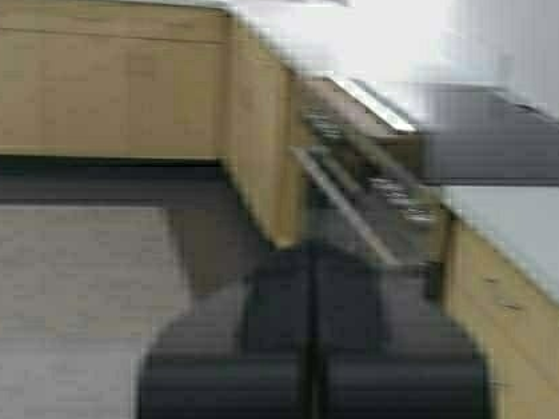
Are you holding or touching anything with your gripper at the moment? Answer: No, my gripper doesn't appear to be holding or touching anything.
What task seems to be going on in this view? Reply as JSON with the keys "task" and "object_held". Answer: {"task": "unclear, perhaps moving through a kitchen", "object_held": null}
What's the z-distance of pixel (534, 310) from the camera (feet)? Answer: Its depth is about 4.6 ft.
what is distance of the dark cooktop at (523, 143) to the camera
I need it in feet. Answer: It's about 6.6 ft away.
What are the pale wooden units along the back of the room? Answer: Kitchen cabinets
how far away is pixel (526, 43) from the dark cooktop at (523, 143)
I need it in feet. Answer: About 1.6 ft.
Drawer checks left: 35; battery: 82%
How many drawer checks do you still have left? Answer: 35 drawer checks
How far do you reckon pixel (316, 127) is from pixel (219, 31) (feet)? Answer: I'd say 4.2 ft.
